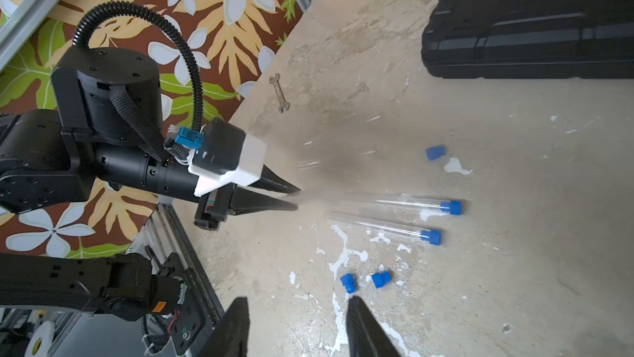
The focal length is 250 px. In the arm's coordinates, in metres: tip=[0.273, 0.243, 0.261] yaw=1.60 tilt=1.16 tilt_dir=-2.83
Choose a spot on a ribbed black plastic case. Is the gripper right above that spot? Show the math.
Ribbed black plastic case: at (536, 37)
Spot straight below the gripper: (420, 341)
Gap right in the image: about 0.201 m
Gap up in the image: about 0.258 m
Image right, in the arm's axes = (cos(yaw), sin(yaw)) = (cos(1.60), sin(1.60)) = (-0.029, 1.000)
Image up, in the arm's axes = (-sin(yaw), cos(yaw)) = (-1.000, -0.029)
Move = gap right * image right + gap up * image up = 0.201 * (-0.029, 1.000) + 0.258 * (-1.000, -0.029) = (-0.264, 0.194) m
New position = tip + move = (0.273, 0.243) + (-0.264, 0.194) = (0.009, 0.437) m
Length of the move = sqrt((-0.264)^2 + 0.194^2) = 0.328 m
Lined up (within 0.02 m)? 0.328 >= 0.02, so no
